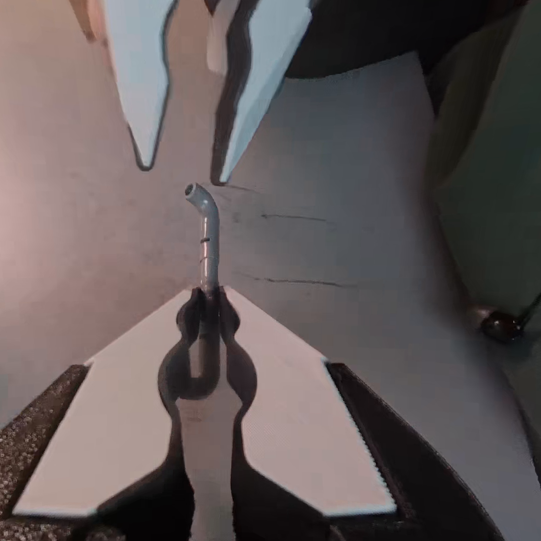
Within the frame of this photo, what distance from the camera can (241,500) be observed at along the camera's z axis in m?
0.07

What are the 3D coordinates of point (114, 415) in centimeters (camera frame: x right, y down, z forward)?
(-3.3, 3.1, 7.4)

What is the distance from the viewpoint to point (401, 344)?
0.18 m

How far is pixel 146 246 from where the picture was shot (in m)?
0.19

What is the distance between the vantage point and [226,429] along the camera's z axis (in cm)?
15.2

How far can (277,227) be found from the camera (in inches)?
8.12

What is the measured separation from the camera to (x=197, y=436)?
0.15m

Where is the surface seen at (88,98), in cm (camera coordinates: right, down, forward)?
(-10.9, -9.9, 23.1)

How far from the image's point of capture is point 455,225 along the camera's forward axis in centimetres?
19.2

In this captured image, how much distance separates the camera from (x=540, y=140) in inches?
6.67

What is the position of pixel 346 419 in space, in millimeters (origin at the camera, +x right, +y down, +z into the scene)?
(15, 32, 81)

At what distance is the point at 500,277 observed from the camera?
170mm

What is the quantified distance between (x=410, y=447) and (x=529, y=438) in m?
0.13
